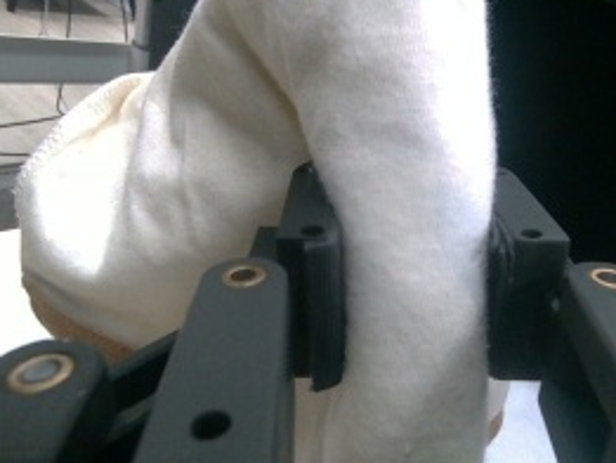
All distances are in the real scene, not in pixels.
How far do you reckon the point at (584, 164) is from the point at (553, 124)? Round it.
3 in
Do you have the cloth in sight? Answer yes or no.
yes
